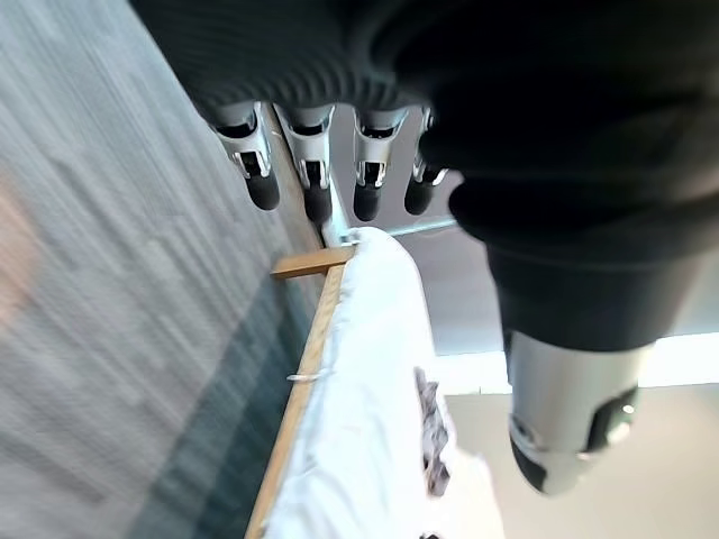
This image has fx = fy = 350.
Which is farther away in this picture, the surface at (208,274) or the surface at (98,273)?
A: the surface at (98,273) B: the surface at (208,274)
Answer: B
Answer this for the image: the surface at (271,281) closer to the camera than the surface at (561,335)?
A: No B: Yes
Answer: A
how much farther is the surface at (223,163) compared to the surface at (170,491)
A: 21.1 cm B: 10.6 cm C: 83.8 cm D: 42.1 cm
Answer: A
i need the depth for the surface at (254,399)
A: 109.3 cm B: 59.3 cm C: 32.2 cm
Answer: A
